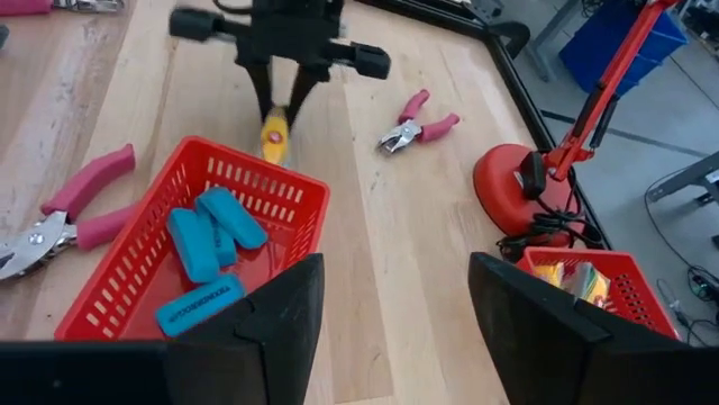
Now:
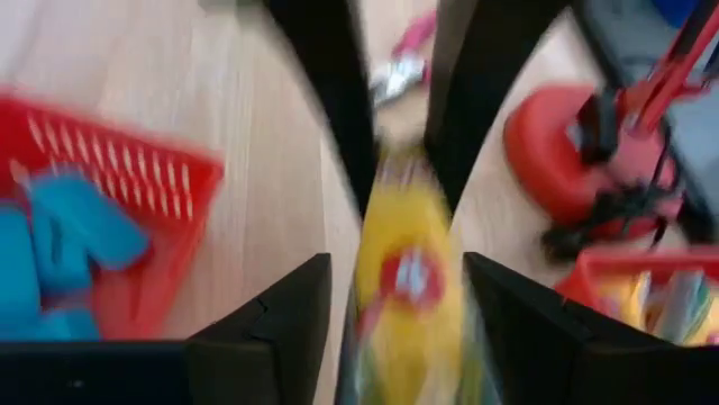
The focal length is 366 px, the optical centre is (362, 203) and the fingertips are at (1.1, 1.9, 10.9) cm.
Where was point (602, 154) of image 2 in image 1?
[536, 192]
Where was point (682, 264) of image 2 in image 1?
[582, 258]
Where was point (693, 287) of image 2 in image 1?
[587, 271]
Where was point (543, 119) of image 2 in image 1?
[498, 168]
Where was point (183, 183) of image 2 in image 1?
[295, 199]
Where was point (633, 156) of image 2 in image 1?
[554, 194]
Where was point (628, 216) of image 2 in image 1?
[552, 231]
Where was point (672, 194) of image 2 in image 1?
[578, 217]
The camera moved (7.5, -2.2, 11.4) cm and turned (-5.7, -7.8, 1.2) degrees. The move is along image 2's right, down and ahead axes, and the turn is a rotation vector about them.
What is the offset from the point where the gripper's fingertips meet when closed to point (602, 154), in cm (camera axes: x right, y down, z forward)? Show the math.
In image 1: (536, 192)
Lens distortion: small
With the camera's turn undone = (536, 192) rotated by (5.7, 7.8, -1.2) degrees = (603, 148)
Disparity in y = 148 - 154 = -6 px, too small to triangulate
Depth ≈ 25.5 cm
Right of the camera ≈ 16.9 cm
Down from the camera ≈ -3.4 cm
Offset = (right, down, depth) - fingertips = (16.9, -3.4, 25.5) - (1.1, 1.9, 10.9) = (15.8, -5.3, 14.6) cm
Between the fingers? no
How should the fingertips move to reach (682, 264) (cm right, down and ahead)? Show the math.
In image 1: (582, 258)
Lens distortion: small
With the camera's turn undone = (582, 258) rotated by (5.7, 7.8, -1.2) degrees = (655, 219)
Disparity in y = 219 - 264 = -45 px
Pixels from centre = 219 - 203 = 16 px
Depth = (focal length * move down - pixels from centre * move ahead) / disparity = (366 * (-2.2) - 16 * 11.4) / (-45) = (-805.2 - 182.4) / (-45) = -987.6 / (-45) = 21.9 cm
Right of the camera ≈ 19.4 cm
Down from the camera ≈ 3.7 cm
Offset = (right, down, depth) - fingertips = (19.4, 3.7, 21.9) - (1.1, 1.9, 10.9) = (18.3, 1.8, 11.0) cm
Between the fingers? no
